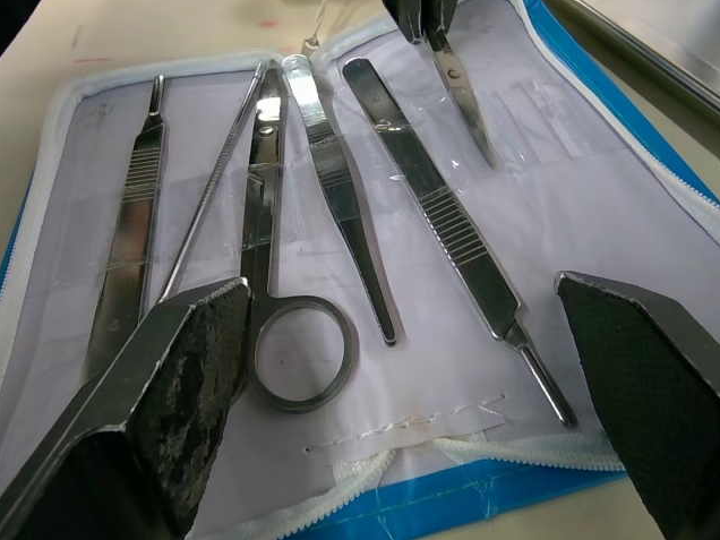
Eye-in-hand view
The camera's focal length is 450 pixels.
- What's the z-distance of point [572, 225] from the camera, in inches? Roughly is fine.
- 4 inches
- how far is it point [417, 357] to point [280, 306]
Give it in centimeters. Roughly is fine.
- 3 centimeters
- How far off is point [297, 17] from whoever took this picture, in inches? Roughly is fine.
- 8 inches
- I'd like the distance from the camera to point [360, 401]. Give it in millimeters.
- 92 millimeters
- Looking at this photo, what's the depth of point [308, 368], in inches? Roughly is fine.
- 4 inches
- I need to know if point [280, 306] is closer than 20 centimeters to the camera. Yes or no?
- Yes
